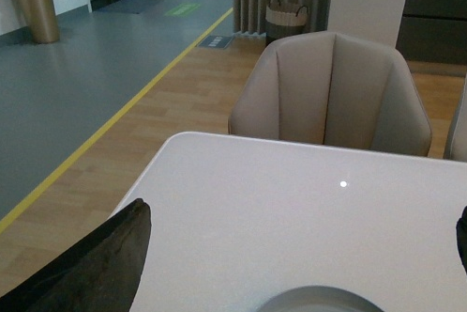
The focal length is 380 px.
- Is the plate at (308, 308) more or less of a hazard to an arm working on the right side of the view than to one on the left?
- More.
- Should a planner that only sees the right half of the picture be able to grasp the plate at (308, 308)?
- Yes.
